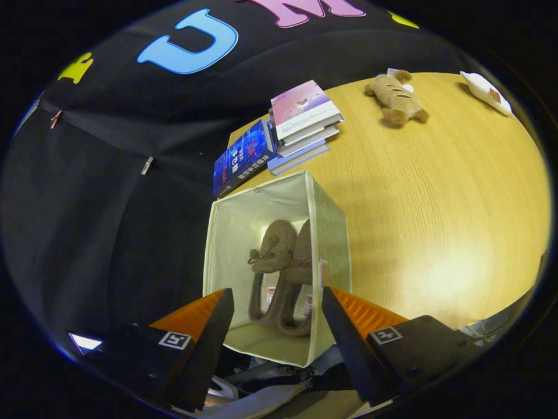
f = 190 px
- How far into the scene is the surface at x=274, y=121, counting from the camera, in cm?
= 50.0
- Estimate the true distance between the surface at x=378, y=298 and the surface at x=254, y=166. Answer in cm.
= 45.6
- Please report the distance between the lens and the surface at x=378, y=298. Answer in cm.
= 26.6
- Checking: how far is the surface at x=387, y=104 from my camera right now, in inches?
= 13.0
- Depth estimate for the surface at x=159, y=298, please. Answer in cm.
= 65.2
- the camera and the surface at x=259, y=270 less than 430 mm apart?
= yep
